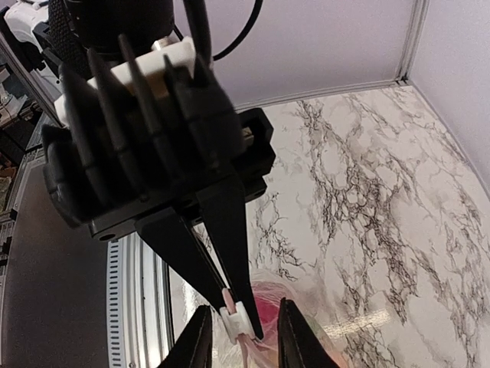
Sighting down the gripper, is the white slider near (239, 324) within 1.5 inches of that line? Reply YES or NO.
YES
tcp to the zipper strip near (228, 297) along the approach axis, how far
1.5 centimetres
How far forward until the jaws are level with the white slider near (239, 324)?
1.0 centimetres
